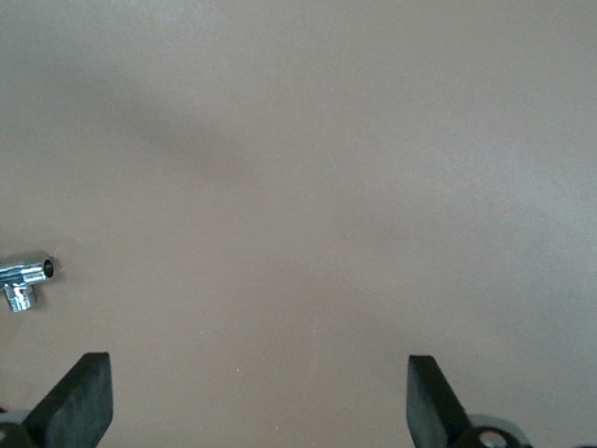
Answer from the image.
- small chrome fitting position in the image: (16, 277)
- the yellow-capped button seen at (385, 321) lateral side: not in view
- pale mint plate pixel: pale mint plate not visible
